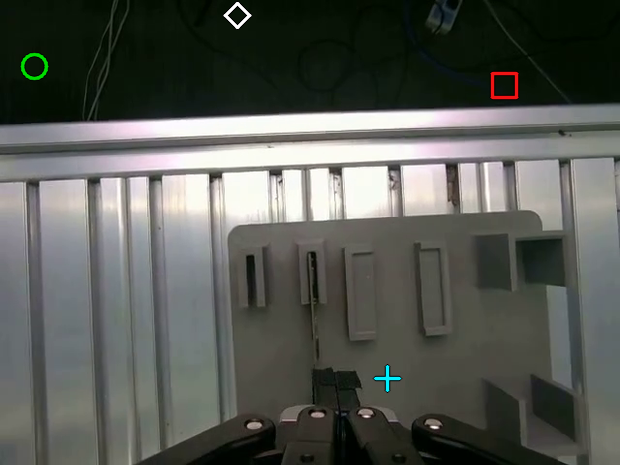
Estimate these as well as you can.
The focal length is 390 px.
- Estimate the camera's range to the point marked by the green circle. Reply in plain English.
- Roughly 107.8 cm from the viewpoint.
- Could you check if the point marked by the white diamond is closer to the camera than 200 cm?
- Yes
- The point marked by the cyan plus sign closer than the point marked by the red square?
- Yes
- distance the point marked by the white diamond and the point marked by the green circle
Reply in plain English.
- It comes to 59.6 cm.
